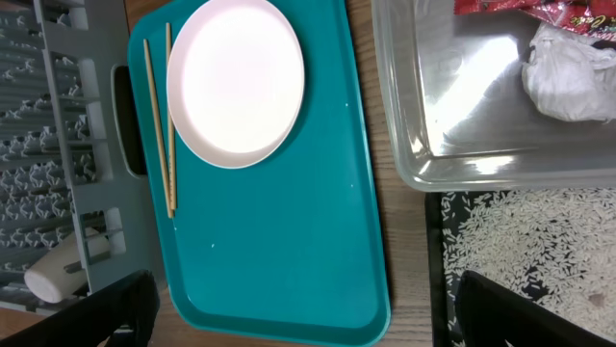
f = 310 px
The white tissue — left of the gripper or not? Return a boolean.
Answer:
False
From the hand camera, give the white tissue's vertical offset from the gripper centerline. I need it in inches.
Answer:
In gripper coordinates, the vertical delta from the gripper's pointing axis to the white tissue is 1.9 inches up.
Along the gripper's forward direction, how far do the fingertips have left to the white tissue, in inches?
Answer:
In the gripper's forward direction, the gap from the tips to the white tissue measures 5.7 inches.
